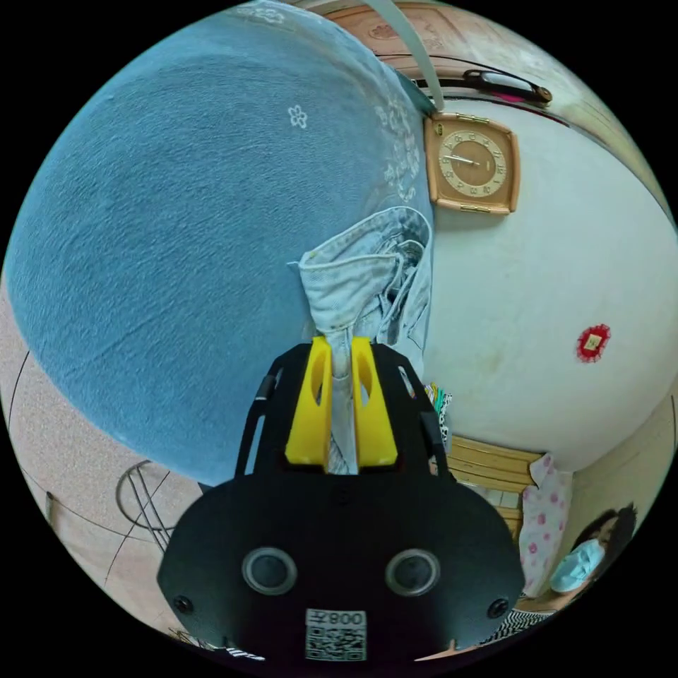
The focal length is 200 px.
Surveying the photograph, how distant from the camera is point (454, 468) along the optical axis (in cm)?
173.5

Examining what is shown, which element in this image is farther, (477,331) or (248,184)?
(477,331)

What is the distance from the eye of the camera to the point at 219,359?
12.3cm

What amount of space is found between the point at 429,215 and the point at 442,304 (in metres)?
0.58

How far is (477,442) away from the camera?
1854 mm

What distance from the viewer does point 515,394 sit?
1.22 metres

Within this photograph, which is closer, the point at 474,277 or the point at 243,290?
the point at 243,290

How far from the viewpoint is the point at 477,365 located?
4.124 feet

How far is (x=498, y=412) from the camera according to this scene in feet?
4.72

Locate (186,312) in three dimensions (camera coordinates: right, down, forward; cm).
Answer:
(-9.2, -1.9, 9.4)

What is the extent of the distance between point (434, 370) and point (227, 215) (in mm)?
1654

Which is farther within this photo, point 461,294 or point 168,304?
point 461,294

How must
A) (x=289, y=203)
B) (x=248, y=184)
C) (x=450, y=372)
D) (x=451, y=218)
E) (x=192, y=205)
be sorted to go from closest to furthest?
(x=192, y=205)
(x=248, y=184)
(x=289, y=203)
(x=451, y=218)
(x=450, y=372)

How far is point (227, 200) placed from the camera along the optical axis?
3.60 inches

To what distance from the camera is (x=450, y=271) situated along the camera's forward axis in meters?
0.94

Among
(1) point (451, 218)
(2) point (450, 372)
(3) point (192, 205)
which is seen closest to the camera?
(3) point (192, 205)

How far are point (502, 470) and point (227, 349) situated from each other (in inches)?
106.85

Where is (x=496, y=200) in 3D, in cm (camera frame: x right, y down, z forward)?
(65.6, -61.3, 55.1)

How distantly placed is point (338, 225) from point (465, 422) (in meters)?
2.27

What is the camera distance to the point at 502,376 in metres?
1.19

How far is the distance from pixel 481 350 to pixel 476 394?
1.726ft

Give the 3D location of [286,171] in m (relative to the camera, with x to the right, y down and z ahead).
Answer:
(-0.045, -0.137, 0.118)
